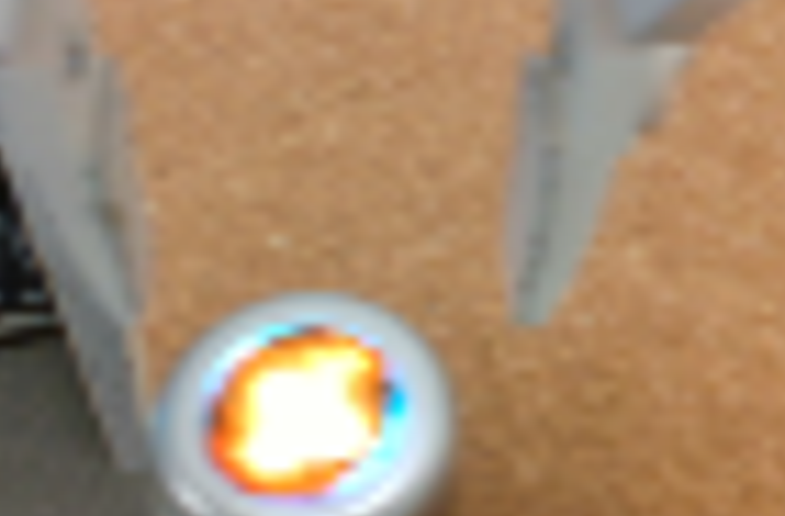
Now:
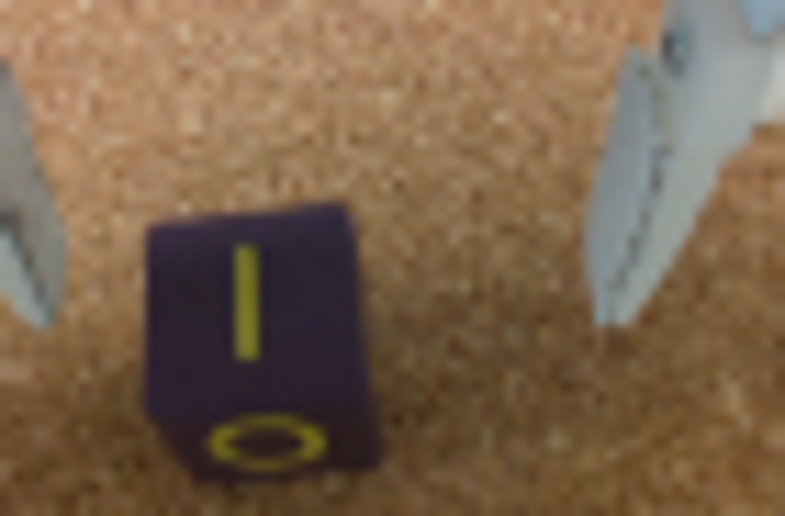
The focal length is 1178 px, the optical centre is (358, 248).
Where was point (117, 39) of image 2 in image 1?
[777, 398]
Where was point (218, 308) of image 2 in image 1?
out of view
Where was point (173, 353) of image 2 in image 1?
out of view
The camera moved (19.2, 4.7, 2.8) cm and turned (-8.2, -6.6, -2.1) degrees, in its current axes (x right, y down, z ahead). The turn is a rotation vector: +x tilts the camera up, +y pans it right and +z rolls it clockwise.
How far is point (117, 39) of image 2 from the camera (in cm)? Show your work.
In image 1: (777, 398)
Lens distortion: small
Without the rotation = (777, 398) rotated by (8.2, 6.6, 2.1) degrees = (930, 250)
Disparity in x = 930 - 117 = 813 px
Pixels from centre = 930 - 358 = 572 px
Depth = (focal length · move right - pixels from centre · move ahead) / disparity = (1178 · 19.2 - 572 · 2.8) / 813 = (22617.6 - 1601.6) / 813 = 21016 / 813 = 25.8 cm
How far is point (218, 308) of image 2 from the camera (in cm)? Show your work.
In image 1: out of view, so can't triangulate
Estimated depth ≈ 18.6 cm
